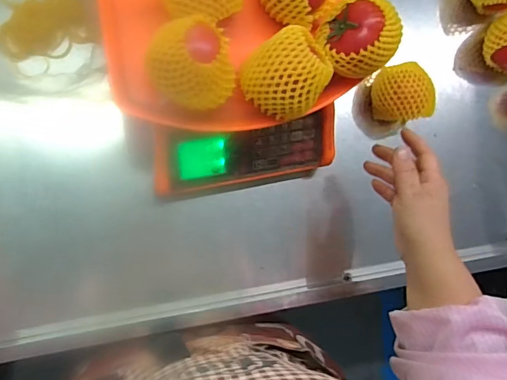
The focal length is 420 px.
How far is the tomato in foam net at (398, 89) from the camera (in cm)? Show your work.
Endpoints: (369, 93), (436, 93)
True size: about 9.1 cm
Apparent size = 436 - 369 = 67 px
Depth = focal length * true size / apparent size = 420 * 9.1 / 67 = 57.0 cm
